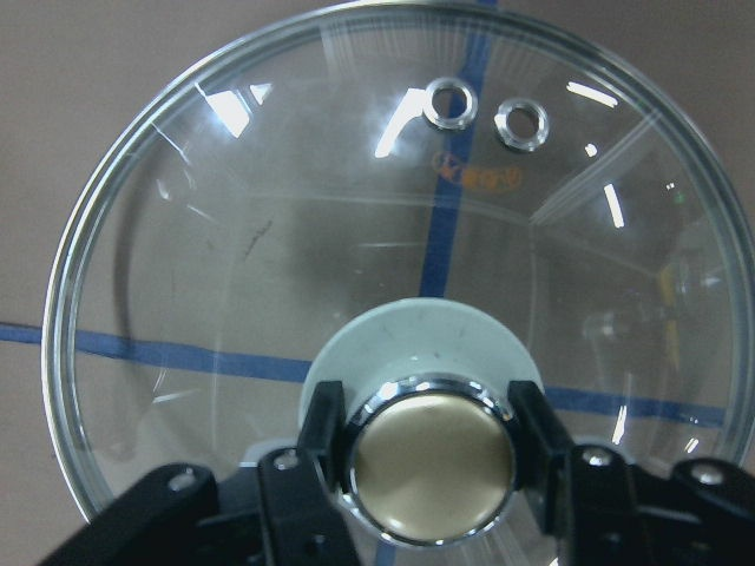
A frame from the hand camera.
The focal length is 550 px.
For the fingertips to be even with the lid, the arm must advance 2 inches.
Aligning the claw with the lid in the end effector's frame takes 1 inch left and 3 inches up.
